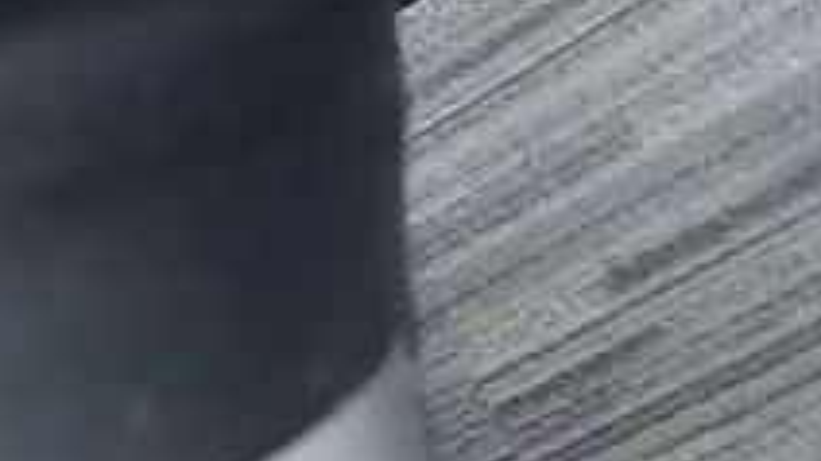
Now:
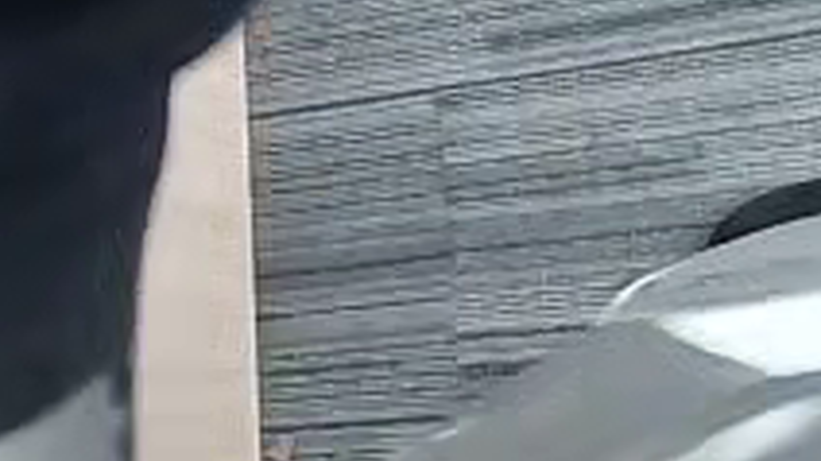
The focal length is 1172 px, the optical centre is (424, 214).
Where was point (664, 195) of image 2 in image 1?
[611, 177]
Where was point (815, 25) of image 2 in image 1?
out of view
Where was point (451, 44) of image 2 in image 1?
hidden
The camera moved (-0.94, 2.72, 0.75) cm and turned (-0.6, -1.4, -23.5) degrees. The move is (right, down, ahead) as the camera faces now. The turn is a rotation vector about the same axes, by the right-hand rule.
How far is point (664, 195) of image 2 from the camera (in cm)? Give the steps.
Match in image 1: (611, 177)
Lens distortion: small
Without the rotation = (611, 177) rotated by (0.6, 1.4, 23.5) degrees = (641, 249)
Shift in y = 249 - 195 = 54 px
Pixels from centre = 249 - 214 = 35 px
Depth = (focal length * move down - pixels from centre * move ahead) / shift = (1172 * 2.72 - 35 * 0.75) / 54 = (3187.84 - 26.25) / 54 = 3161.59 / 54 = 58.5 cm
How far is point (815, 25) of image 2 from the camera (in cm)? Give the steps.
Match in image 1: out of view, so can't triangulate
Estimated depth ≈ 56.9 cm
